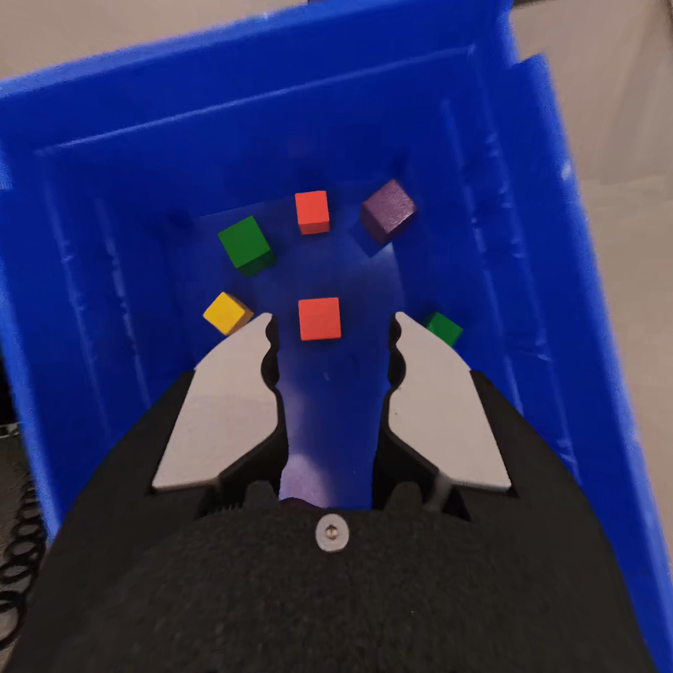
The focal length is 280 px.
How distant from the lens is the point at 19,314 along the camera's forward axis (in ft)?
0.347

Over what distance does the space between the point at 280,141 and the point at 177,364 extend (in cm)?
14.6

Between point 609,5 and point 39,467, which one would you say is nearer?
point 39,467

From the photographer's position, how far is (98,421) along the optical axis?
124 millimetres

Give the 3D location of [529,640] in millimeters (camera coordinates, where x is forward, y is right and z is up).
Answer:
(38, 26, -41)

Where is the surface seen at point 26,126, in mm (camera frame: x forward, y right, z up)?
(113, -124, 84)

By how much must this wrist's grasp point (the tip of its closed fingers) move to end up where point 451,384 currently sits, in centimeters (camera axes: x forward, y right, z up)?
(-5.8, 3.6, -2.4)

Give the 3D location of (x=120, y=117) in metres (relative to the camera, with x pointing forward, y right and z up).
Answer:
(0.120, -0.092, 0.093)

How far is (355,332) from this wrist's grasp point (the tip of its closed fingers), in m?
0.061

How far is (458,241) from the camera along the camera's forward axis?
0.169 metres

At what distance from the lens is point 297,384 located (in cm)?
20.2

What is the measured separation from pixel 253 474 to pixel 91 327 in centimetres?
11.9

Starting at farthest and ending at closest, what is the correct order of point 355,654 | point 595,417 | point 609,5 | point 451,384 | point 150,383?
1. point 609,5
2. point 150,383
3. point 595,417
4. point 451,384
5. point 355,654

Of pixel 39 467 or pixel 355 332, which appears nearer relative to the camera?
pixel 39 467

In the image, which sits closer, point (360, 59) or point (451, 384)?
point (451, 384)

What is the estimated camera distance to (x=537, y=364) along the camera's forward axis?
13.4 centimetres

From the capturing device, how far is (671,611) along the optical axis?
0.102 metres

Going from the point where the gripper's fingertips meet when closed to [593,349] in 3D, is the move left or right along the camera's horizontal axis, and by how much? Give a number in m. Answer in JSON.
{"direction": "right", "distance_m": 0.098}

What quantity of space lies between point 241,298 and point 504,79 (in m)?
0.179

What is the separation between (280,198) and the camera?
0.200 metres

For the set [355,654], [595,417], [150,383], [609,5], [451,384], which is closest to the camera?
[355,654]

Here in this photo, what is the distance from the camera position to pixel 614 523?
0.114 m

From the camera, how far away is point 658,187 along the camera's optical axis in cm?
20.2

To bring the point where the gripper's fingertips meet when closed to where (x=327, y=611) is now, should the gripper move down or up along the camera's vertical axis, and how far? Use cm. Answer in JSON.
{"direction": "down", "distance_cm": 4.9}

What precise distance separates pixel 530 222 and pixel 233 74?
13.7 cm

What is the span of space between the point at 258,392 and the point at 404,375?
45 mm

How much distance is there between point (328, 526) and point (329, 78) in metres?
0.167
